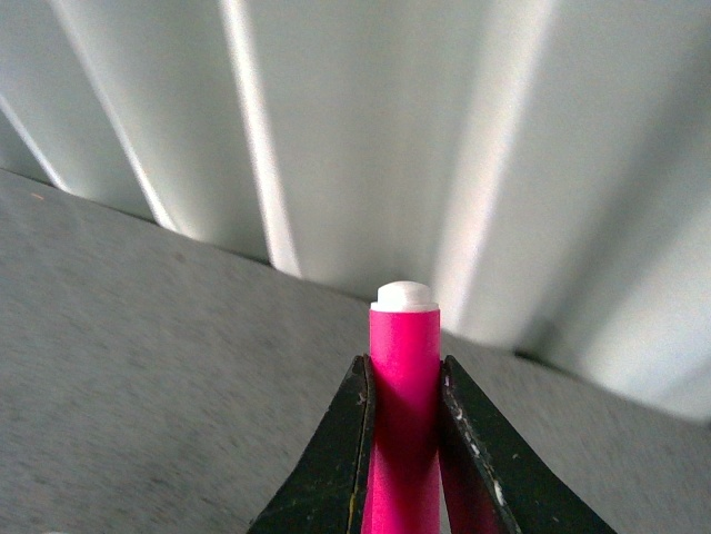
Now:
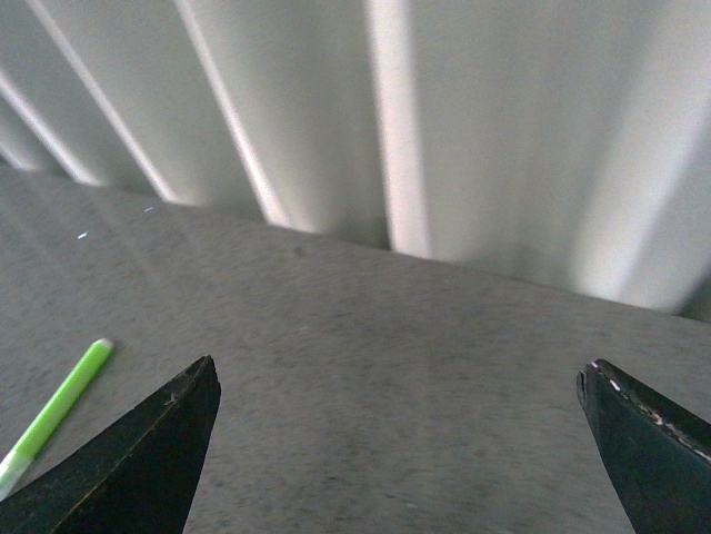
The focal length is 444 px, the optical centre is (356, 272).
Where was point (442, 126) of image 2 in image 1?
[298, 159]
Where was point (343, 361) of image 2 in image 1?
[198, 367]
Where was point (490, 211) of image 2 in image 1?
[356, 239]
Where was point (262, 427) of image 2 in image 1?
[105, 426]
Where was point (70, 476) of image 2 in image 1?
on the gripper
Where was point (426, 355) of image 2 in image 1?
[276, 368]
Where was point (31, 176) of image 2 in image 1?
out of view
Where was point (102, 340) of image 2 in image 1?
out of view
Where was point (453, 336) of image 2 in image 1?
[306, 352]
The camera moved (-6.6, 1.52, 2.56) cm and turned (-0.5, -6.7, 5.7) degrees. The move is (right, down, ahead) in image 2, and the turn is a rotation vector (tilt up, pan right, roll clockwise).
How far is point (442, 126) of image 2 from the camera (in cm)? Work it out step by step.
In image 1: (298, 159)
Lens distortion: small
With the camera's turn undone = (298, 159) rotated by (0.5, 6.7, -5.7) degrees = (339, 160)
Shift in x = 339 - 442 = -103 px
Pixels from centre = 339 - 356 = -17 px
Depth = (focal length * move right - pixels from centre * move ahead) / shift = (444 * (-6.6) - (-17) * 2.56) / (-103) = (-2930.4 - (-43.52)) / (-103) = -2886.88 / (-103) = 28.0 cm
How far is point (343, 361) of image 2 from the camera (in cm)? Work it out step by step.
In image 1: (198, 367)
Lens distortion: small
With the camera's turn undone = (198, 367) rotated by (0.5, 6.7, -5.7) degrees = (264, 372)
Shift in x = 264 - 343 = -79 px
Pixels from centre = 264 - 356 = -92 px
Depth = (focal length * move right - pixels from centre * move ahead) / shift = (444 * (-6.6) - (-92) * 2.56) / (-79) = (-2930.4 - (-235.52)) / (-79) = -2694.88 / (-79) = 34.1 cm
